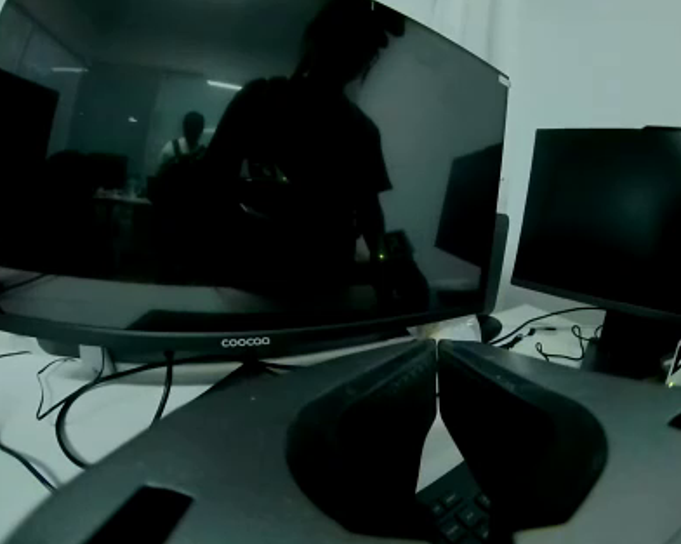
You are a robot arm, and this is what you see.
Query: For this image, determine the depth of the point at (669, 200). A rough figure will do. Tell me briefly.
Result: Approximately 0.18 m.
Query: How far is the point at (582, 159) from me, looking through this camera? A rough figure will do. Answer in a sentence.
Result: It's about 0.29 m away.
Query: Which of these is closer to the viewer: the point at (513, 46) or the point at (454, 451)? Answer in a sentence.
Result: The point at (454, 451) is closer to the camera.
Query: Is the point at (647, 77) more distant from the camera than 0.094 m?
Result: yes
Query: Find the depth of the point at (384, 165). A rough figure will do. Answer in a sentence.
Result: The depth is 0.25 m.
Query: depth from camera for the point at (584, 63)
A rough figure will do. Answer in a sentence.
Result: I'd say 0.35 m.
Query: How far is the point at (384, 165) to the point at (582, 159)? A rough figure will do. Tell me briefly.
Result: 0.38 m or so.
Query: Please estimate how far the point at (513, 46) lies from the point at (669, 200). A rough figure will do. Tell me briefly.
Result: Close to 0.57 m.
